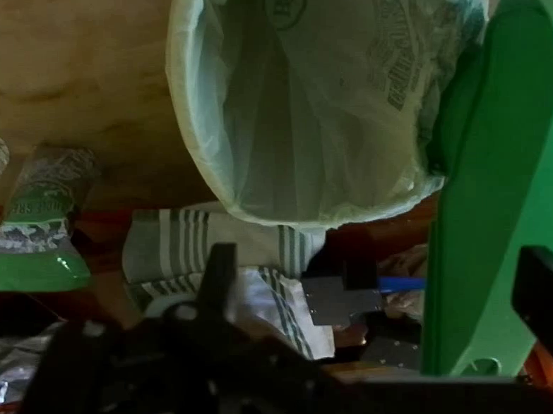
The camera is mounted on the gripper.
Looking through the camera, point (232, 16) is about 460 mm away.
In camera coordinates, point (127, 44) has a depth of 578 mm.
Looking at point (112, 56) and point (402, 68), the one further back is point (112, 56).
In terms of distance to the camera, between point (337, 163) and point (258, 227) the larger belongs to point (258, 227).
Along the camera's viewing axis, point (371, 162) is 450 mm out.
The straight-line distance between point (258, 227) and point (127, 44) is 252 mm.
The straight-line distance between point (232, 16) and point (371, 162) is 179 mm.
